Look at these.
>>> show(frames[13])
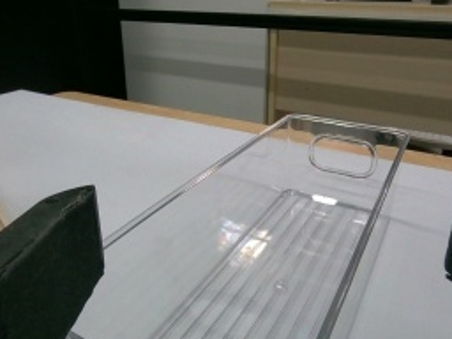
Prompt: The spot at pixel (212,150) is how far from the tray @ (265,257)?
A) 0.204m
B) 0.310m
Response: A

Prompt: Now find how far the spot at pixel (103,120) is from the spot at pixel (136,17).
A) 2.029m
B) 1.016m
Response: B

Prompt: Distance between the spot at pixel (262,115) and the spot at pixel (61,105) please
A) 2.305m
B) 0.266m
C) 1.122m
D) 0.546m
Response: C

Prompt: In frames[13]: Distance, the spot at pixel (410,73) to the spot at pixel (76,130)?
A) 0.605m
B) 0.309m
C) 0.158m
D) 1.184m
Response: D

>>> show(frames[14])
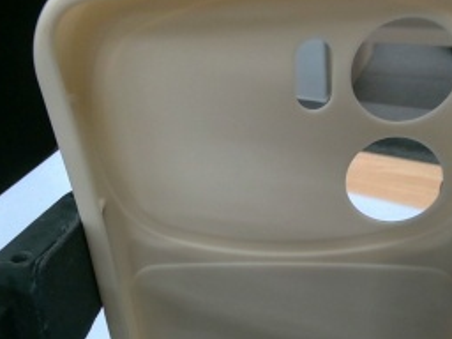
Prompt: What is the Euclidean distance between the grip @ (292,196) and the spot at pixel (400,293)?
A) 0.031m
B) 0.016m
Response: A

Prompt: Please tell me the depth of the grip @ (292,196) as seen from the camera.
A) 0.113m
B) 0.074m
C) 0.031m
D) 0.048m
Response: B

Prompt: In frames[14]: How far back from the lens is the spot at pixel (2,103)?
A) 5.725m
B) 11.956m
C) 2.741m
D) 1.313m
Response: D

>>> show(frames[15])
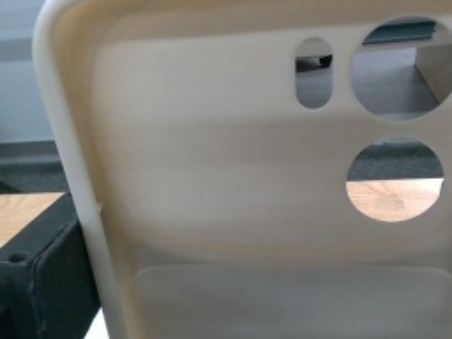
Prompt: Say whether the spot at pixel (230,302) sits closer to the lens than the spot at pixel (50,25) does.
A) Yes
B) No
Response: B

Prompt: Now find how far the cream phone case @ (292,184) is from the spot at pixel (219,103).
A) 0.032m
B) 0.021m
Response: B

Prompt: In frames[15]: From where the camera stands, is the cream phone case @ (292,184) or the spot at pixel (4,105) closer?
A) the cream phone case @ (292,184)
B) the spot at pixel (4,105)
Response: A

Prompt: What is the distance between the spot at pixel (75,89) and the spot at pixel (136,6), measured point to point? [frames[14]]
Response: 0.018m

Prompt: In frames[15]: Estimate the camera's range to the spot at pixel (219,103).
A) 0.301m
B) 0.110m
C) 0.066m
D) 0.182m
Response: C

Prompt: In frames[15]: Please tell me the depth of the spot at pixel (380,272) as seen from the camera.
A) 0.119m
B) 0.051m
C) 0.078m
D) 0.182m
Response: C

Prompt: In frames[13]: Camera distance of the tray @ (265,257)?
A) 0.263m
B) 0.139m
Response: A

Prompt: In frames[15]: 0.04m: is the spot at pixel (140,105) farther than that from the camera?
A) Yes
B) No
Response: A

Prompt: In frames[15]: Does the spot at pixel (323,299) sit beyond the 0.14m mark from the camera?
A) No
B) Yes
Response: A

